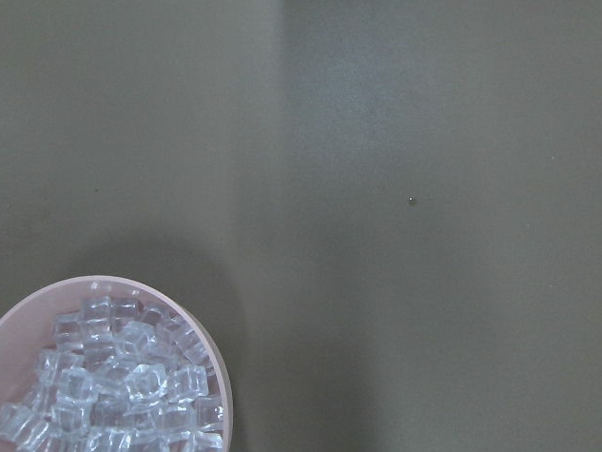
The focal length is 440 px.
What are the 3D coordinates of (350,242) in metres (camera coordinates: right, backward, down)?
(0.044, -0.391, 0.014)

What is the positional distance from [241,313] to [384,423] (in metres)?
0.151

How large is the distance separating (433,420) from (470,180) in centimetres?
20.4

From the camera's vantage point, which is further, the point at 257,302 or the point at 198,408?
the point at 257,302

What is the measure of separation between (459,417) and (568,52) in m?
0.332

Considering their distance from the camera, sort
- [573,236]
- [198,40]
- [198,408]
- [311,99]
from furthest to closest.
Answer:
1. [198,40]
2. [311,99]
3. [573,236]
4. [198,408]

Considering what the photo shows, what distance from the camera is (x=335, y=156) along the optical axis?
1.334 ft

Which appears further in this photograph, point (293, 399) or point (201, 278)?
point (201, 278)

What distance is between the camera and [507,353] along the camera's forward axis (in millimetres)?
357

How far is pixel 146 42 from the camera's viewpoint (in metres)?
0.456

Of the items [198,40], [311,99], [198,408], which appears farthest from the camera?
[198,40]

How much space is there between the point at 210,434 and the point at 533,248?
295mm

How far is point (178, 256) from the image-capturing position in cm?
41.0

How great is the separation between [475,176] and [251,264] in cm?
21.4

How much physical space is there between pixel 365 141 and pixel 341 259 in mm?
111

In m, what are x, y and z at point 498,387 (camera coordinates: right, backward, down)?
(0.159, -0.354, 0.130)

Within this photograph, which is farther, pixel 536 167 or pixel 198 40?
pixel 198 40

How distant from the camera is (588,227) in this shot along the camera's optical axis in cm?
36.6

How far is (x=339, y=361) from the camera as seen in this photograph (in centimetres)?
37.4

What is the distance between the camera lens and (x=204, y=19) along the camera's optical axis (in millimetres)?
452

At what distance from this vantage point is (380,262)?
0.384 metres

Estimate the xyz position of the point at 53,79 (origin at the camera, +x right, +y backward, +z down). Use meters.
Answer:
(-0.262, -0.464, -0.155)

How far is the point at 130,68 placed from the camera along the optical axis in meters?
0.453
